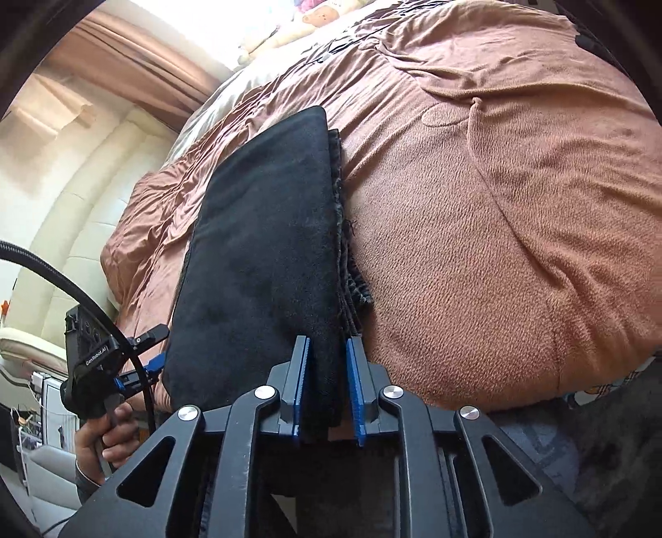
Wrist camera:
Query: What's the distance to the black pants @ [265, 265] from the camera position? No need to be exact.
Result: roughly 19cm
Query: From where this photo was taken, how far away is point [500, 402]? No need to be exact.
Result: roughly 11cm
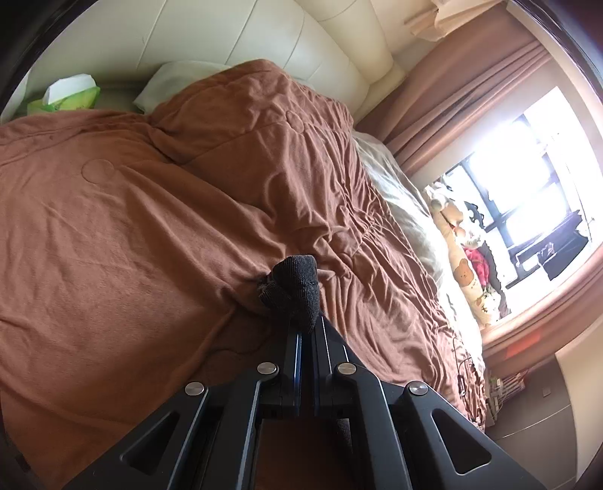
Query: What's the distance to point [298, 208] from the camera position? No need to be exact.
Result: roughly 38cm
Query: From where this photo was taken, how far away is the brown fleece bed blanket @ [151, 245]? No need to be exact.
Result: roughly 23cm
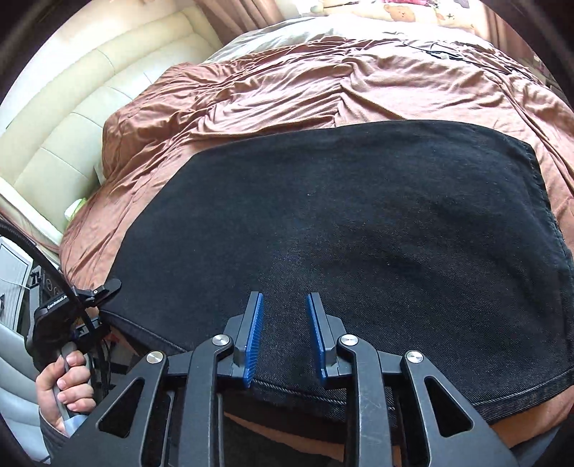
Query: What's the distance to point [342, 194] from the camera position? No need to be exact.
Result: roughly 20cm
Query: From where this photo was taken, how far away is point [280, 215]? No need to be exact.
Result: roughly 21cm
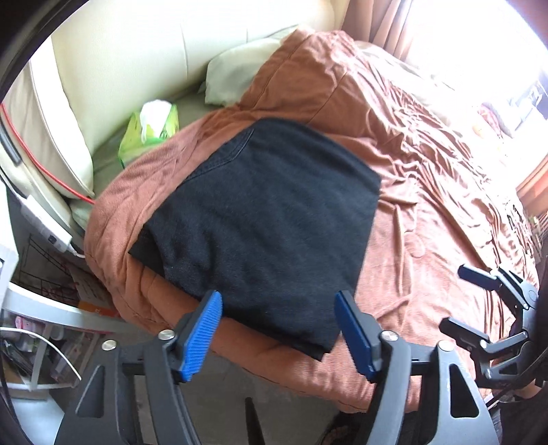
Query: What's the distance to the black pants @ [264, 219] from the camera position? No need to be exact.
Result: roughly 23cm
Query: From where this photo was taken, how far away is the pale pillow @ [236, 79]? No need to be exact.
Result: roughly 34cm
